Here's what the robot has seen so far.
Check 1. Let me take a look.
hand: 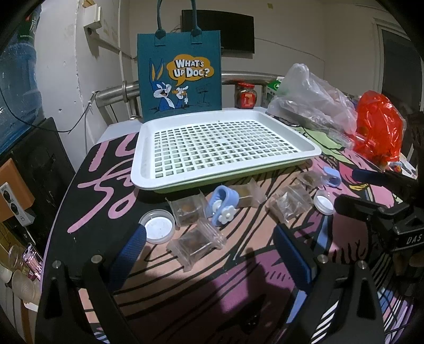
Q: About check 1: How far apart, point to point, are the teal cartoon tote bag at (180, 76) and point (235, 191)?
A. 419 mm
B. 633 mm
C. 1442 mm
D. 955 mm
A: A
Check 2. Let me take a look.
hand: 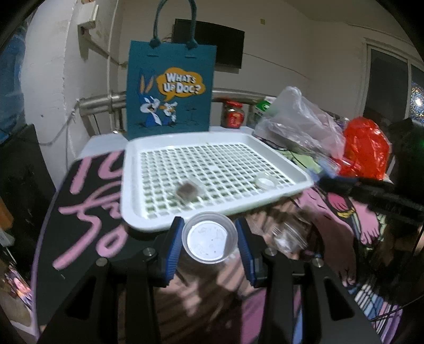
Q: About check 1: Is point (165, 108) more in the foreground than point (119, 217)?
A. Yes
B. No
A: B
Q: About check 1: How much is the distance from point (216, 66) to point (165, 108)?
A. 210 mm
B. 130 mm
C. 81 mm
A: A
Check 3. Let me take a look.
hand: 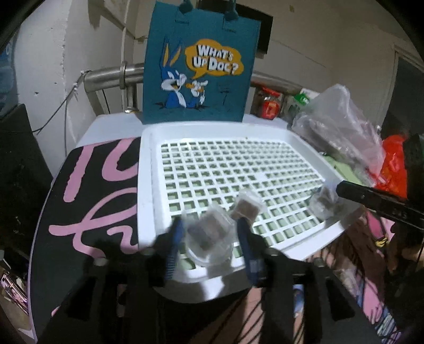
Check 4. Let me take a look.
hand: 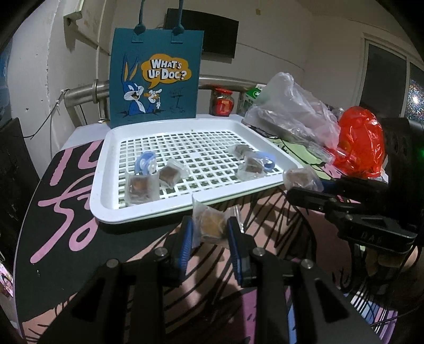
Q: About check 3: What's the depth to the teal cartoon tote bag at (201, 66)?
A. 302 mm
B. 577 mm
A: A
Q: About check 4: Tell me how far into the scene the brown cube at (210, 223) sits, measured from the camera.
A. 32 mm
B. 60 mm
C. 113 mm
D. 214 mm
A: C
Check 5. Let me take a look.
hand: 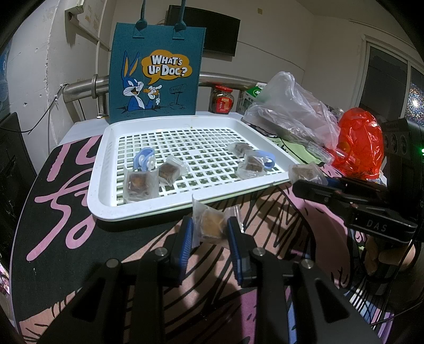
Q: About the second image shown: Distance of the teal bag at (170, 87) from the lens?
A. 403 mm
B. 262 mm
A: A
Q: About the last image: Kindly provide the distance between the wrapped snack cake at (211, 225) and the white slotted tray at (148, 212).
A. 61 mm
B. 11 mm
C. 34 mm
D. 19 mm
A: A
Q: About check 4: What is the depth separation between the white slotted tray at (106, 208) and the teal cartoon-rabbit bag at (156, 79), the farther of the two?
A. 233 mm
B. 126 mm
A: A
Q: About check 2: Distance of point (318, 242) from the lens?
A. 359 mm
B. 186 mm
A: B
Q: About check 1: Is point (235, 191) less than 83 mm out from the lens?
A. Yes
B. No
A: B
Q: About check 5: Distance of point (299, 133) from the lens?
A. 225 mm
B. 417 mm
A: B
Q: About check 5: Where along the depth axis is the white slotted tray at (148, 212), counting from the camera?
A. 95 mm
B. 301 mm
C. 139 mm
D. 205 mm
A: C
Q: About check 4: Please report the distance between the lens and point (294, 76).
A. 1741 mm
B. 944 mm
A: A
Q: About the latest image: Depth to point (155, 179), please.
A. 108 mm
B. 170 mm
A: B
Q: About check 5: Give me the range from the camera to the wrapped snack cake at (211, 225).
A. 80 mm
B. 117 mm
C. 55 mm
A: B
